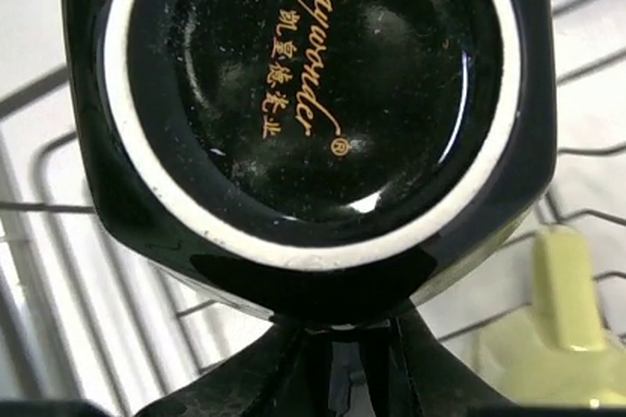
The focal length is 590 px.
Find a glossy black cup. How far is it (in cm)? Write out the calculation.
Position in the image: (312, 68)
Edges: (74, 98), (553, 98)
Size in the image = 553 - 74 = 479 px
Actual size ≈ 5.8 cm
Depth = focal length * actual size / size in the image = 590 * 5.8 / 479 = 7.1 cm
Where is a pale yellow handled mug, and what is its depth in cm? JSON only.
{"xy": [546, 354], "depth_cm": 19.4}
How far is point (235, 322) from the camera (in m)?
0.313
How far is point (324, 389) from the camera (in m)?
0.117
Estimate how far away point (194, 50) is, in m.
0.072
